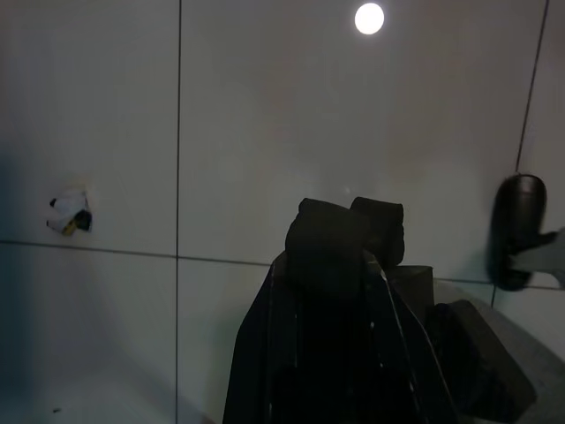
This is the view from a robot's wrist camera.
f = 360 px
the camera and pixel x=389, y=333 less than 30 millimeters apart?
nope
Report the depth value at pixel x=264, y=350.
roughly 71 millimeters
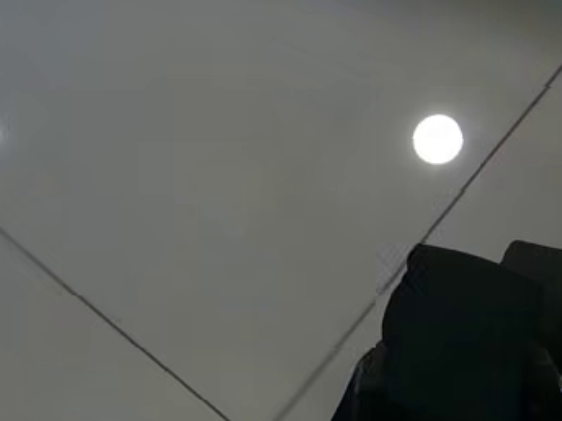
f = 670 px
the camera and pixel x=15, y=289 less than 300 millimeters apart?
nope
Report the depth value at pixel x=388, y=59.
roughly 627 millimeters
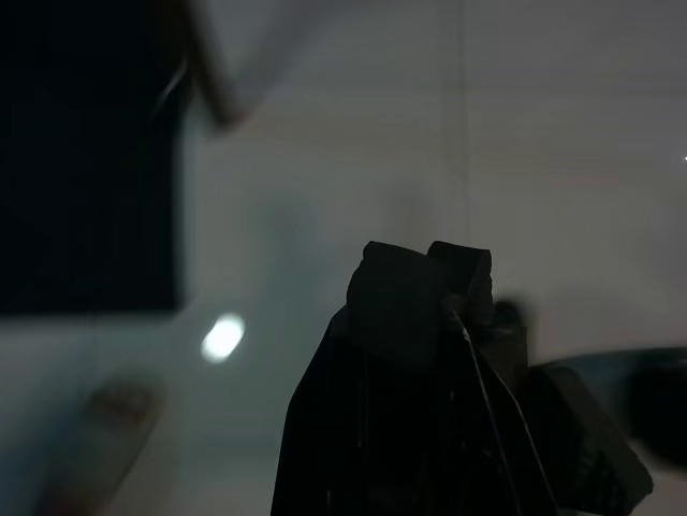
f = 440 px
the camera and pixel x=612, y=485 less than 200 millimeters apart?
yep
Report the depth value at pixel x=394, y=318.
roughly 84 millimeters
